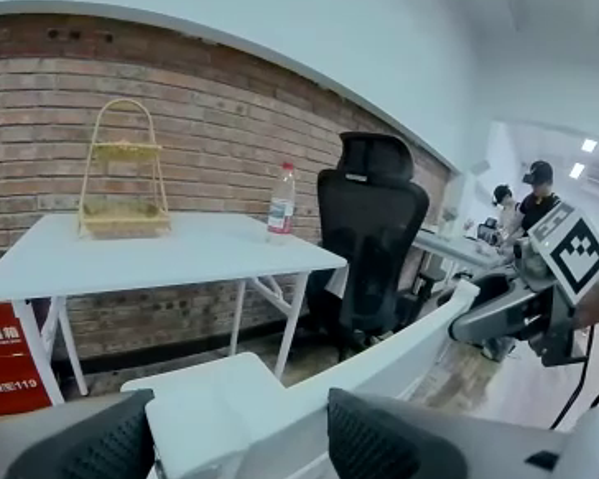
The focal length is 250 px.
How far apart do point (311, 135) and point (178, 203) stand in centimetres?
74.7

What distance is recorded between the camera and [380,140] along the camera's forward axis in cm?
90.2

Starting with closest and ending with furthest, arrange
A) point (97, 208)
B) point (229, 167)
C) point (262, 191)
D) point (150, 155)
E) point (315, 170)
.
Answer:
point (150, 155) → point (97, 208) → point (229, 167) → point (262, 191) → point (315, 170)

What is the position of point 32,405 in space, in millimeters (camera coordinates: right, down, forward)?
(-970, 617, 463)

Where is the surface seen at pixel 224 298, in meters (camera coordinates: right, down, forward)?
(-0.369, 0.297, 1.181)

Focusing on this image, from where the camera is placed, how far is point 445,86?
72.14 inches

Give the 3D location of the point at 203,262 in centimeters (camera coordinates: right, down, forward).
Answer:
(-19.0, 4.4, 46.7)

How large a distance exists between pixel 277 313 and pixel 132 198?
41.30 inches

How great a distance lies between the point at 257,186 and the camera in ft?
3.704

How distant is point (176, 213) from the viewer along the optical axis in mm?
887

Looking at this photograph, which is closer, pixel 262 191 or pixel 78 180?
pixel 78 180

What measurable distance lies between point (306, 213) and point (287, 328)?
72.2 centimetres

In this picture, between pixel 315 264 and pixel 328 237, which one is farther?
pixel 328 237

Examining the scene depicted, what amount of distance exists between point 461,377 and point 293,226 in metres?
1.523

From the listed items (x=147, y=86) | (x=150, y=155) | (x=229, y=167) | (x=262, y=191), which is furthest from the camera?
(x=262, y=191)

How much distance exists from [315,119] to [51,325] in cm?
136.9

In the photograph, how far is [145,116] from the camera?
0.734 m

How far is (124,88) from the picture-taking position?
25.93 inches

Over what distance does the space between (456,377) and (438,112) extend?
1915 mm

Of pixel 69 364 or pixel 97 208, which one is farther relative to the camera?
pixel 69 364

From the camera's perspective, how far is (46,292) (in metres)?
0.239

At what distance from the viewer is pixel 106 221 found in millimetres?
435

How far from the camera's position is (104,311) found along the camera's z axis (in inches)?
30.85
